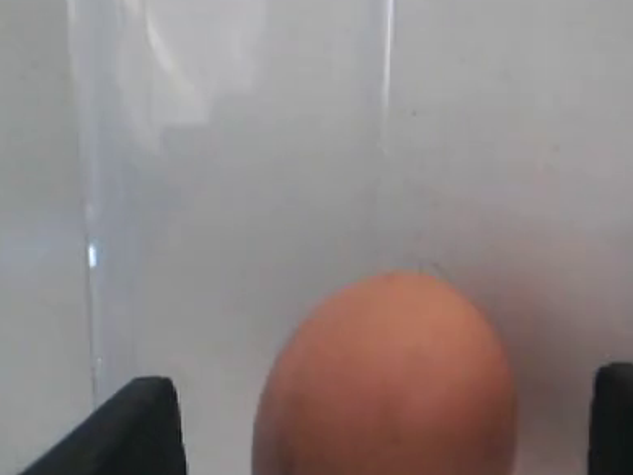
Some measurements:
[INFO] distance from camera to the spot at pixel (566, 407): 0.14 m.
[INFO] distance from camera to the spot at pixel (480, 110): 0.14 m.
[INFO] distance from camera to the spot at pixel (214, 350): 0.22 m.
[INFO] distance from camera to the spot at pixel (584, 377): 0.13 m.
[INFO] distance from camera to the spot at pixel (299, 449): 0.12 m.
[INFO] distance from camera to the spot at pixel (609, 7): 0.12 m.
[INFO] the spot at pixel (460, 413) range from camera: 0.11 m.
